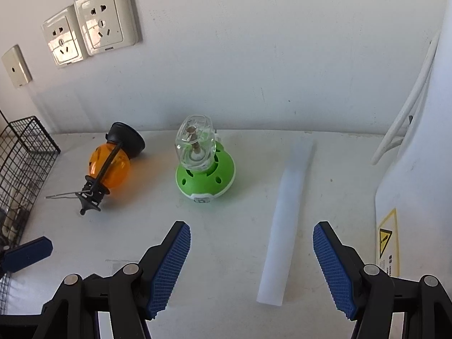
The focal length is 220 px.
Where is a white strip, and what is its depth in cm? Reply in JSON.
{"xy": [286, 220], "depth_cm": 21.2}
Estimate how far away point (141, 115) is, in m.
0.29
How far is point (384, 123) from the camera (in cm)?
26.7
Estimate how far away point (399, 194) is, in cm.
15.1
